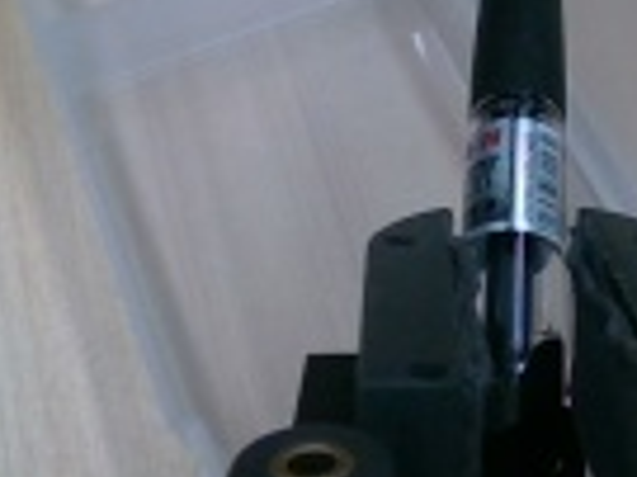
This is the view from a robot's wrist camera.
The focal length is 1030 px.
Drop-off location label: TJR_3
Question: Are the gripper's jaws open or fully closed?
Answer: Open, with a gap between them

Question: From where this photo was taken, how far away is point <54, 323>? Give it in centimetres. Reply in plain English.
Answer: The camera sees point <54, 323> at a depth of 17.4 cm.

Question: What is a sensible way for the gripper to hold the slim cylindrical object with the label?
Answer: Grip its sides gently but firmly

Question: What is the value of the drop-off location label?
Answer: The drop-off location label is TJR_3.

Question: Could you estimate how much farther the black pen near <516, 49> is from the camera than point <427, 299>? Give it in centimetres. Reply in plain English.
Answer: With point <427, 299> set to zero depth, the black pen near <516, 49> sits at 2.3 cm.

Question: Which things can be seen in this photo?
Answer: Gripper, pen-like object with a label, clear plastic container, wooden surface

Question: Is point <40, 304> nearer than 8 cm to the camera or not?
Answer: No.

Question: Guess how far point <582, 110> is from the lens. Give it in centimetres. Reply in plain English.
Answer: In this image, the depth of point <582, 110> is roughly 18.3 cm.

